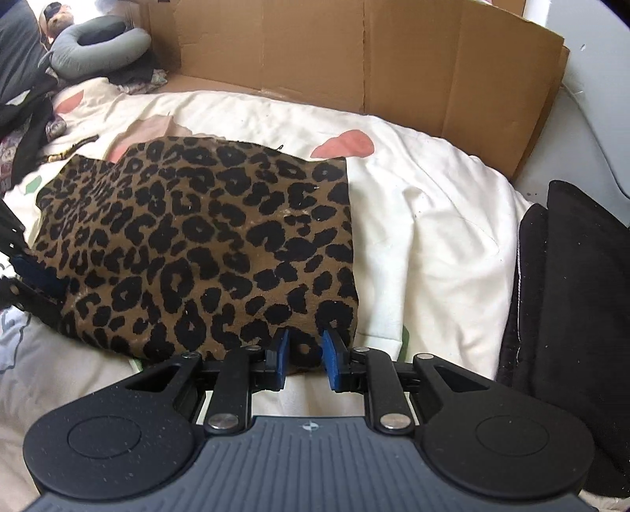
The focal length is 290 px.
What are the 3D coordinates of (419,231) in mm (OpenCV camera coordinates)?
(90, -30, 232)

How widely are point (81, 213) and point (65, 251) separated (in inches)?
1.76

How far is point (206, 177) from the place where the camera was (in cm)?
22.3

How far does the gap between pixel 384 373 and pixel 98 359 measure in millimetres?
193

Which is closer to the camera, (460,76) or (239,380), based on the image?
(239,380)

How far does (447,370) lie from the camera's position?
77mm

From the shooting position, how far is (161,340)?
0.156 m

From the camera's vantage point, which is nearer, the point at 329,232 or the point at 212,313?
the point at 212,313

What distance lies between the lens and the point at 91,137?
34.5 cm

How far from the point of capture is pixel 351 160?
291 mm

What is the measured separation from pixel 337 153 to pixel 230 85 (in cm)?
36.0

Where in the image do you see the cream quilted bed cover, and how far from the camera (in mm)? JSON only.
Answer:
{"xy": [425, 204], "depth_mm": 246}

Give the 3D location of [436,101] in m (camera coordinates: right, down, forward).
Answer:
(0.153, -0.204, 0.292)

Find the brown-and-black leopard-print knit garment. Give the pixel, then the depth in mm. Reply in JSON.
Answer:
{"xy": [197, 243], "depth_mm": 185}

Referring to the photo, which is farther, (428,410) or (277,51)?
(277,51)

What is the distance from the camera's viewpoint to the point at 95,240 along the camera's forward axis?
0.187 meters

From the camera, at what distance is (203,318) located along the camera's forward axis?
16.5cm

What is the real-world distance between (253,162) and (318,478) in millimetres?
237

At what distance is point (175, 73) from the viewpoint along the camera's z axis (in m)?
0.567
